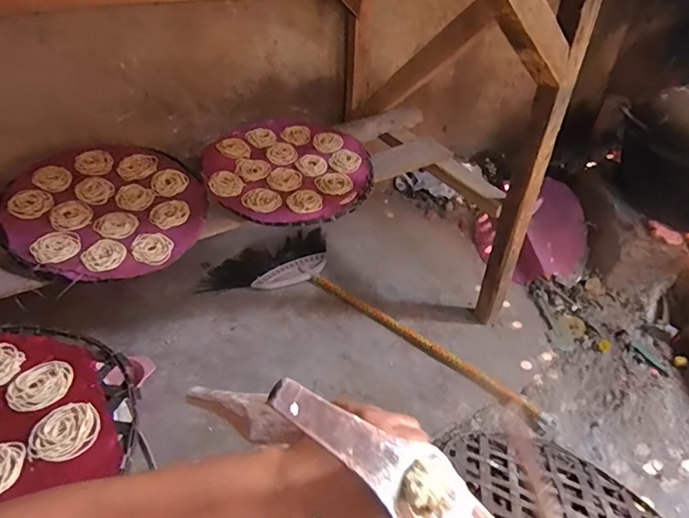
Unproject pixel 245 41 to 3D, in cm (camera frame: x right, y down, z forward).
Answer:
(-25.3, -55.3, 120.8)

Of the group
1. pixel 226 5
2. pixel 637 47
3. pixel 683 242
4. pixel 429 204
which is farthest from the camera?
pixel 637 47

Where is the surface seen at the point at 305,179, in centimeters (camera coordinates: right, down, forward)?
(-8.5, -17.2, 104.0)

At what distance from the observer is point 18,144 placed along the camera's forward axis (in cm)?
105.8

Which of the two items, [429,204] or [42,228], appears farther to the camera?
[429,204]

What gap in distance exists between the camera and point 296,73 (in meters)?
1.34

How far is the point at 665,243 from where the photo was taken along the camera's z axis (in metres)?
1.23

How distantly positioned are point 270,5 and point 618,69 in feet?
4.93

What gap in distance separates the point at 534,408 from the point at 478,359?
156mm

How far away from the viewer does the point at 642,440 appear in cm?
99.7

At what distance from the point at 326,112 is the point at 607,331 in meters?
0.98

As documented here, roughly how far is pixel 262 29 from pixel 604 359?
1160 millimetres

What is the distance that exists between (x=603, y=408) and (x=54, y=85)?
136.8 centimetres

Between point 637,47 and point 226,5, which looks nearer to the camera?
point 226,5

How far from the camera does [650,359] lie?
3.815 feet

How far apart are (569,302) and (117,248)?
109.5 cm

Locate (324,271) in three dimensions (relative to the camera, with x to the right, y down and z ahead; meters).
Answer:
(-0.055, 0.035, 1.340)

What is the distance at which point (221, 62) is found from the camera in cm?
120.7

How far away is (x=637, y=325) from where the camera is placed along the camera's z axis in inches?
48.84

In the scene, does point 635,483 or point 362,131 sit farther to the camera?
point 362,131

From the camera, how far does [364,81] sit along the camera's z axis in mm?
1386

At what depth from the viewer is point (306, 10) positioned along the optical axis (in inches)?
47.91

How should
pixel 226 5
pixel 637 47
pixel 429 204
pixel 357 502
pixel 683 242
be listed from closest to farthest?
pixel 357 502
pixel 226 5
pixel 683 242
pixel 429 204
pixel 637 47
